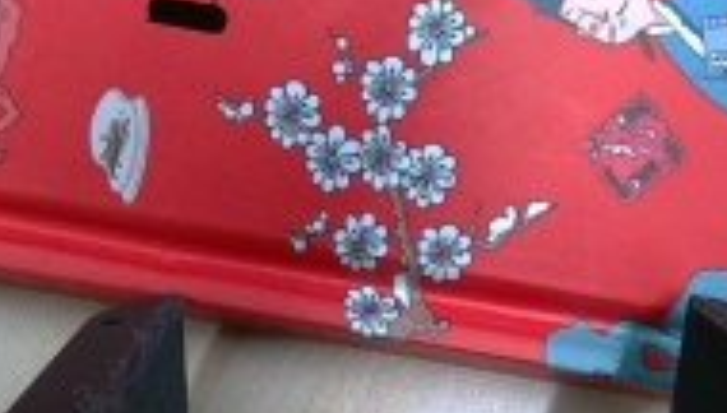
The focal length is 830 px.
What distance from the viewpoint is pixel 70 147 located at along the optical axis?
3.62 inches

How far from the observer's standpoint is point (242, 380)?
0.11 m

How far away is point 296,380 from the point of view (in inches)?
4.22

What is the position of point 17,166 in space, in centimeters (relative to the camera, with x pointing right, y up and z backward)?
(-3.8, 0.4, -9.2)

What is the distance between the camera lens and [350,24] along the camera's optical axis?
0.10 meters

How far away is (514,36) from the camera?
3.78 inches

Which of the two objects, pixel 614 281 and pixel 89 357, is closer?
pixel 89 357

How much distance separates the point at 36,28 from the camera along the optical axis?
9.3cm

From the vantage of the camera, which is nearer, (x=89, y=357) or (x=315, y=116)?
(x=89, y=357)

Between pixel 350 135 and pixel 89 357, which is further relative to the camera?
pixel 350 135

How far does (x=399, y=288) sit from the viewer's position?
0.301ft

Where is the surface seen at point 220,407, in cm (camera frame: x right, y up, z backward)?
(-1.9, -2.6, -10.5)

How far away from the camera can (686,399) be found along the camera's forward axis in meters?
0.09

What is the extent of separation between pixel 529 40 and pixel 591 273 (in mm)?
27

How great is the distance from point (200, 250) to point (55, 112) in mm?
22

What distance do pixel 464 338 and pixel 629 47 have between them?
1.49 inches

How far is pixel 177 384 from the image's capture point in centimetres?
8.4

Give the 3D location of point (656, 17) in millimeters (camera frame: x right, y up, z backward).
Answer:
(33, 21, -96)

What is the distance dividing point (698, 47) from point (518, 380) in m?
0.05

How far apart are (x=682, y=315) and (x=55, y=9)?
77 millimetres
